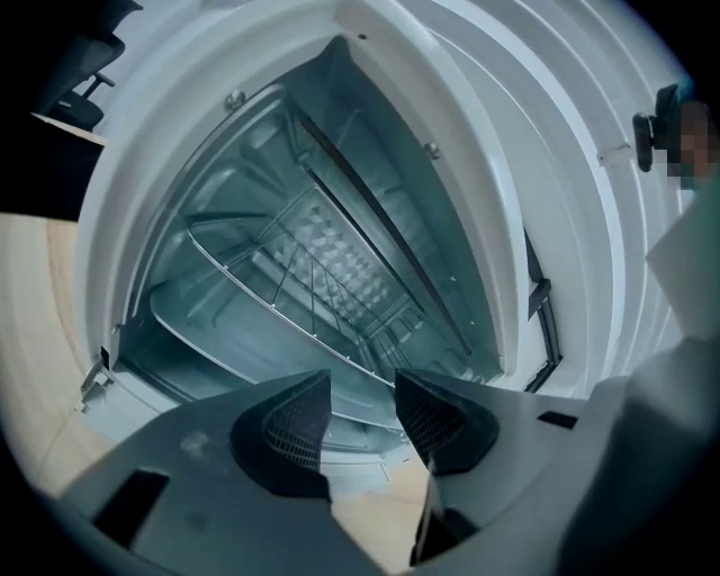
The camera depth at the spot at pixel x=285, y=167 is 4.2 inches.
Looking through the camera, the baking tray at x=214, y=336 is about 3.7 inches away.
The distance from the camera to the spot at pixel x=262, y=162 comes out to 3.0 inches.
